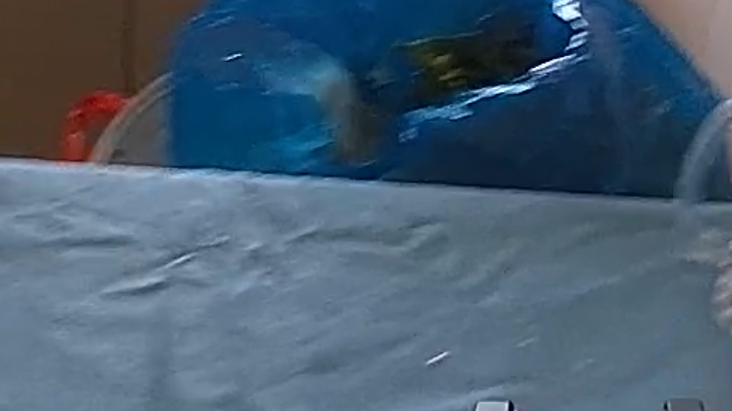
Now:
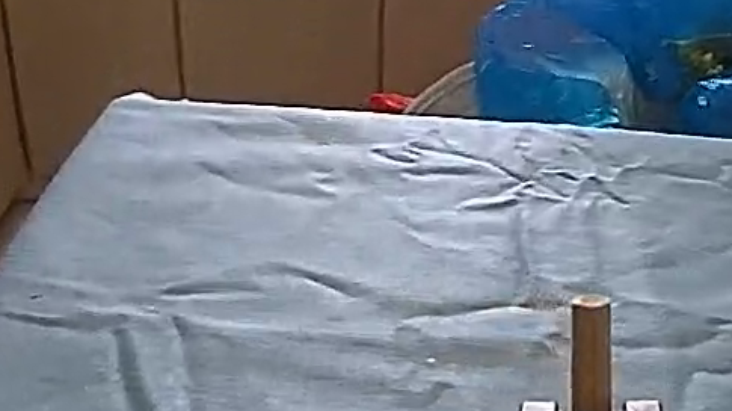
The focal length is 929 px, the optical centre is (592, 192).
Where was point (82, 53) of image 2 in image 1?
out of view
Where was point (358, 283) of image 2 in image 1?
out of view
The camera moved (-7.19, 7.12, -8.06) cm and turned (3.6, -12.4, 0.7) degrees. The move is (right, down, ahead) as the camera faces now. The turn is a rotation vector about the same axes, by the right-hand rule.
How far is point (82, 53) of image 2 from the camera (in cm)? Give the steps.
Same point in image 1: out of view, so can't triangulate
Estimated depth: about 148.3 cm
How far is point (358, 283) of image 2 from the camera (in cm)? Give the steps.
Same point in image 1: out of view, so can't triangulate
Estimated depth: about 45.9 cm
